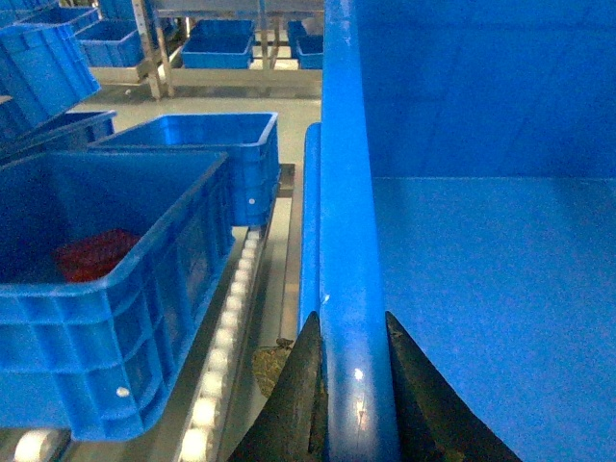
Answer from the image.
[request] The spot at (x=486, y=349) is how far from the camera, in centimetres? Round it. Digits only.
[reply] 25
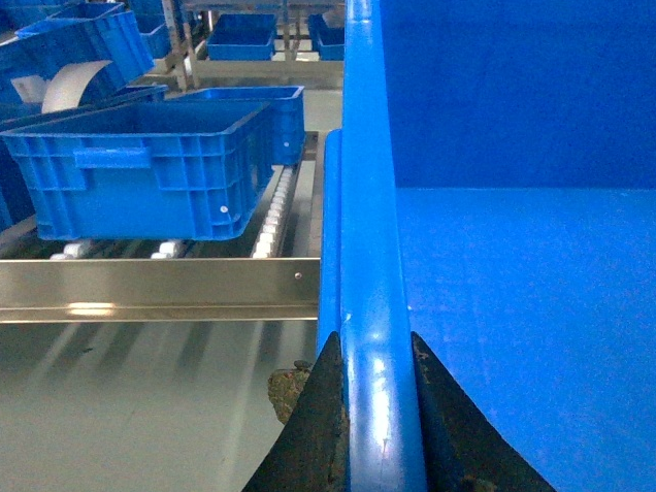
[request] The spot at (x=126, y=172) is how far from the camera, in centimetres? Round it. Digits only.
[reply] 61
